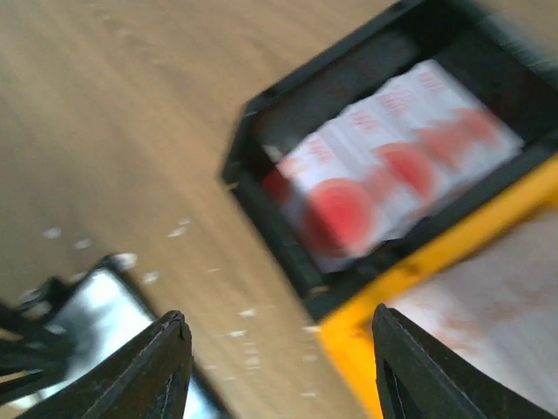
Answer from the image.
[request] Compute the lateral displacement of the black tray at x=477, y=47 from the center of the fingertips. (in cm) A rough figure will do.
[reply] Right by 12 cm
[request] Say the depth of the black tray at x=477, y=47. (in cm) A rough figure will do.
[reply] Approx. 20 cm
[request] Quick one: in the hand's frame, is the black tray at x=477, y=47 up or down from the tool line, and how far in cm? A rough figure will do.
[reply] Up by 7 cm
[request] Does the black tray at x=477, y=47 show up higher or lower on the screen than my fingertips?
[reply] Higher
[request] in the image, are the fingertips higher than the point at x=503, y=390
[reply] Yes
